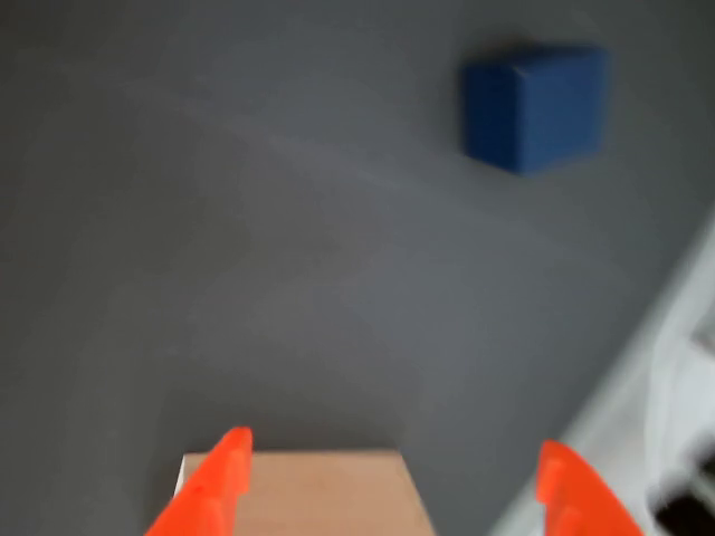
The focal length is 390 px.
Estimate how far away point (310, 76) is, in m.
0.186
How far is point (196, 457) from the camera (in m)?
0.240
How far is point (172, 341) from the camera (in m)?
0.212
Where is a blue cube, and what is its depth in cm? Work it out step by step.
Location: (554, 94)
Opposite edges: (464, 109), (604, 109)
Apparent span = 604 − 464 = 140 px
Actual span ≈ 7.0 cm
Distance = focal length × actual span ÷ apparent span = 390 × 7.0 ÷ 140 = 19.5 cm
